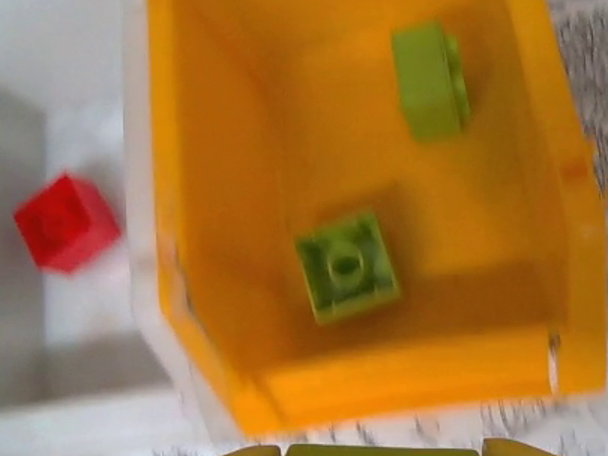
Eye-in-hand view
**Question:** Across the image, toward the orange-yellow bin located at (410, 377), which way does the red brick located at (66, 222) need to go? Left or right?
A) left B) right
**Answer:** B)

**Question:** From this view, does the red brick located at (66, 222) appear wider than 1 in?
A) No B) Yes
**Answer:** B)

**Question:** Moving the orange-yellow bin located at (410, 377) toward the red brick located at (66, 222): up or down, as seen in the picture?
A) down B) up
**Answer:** B)

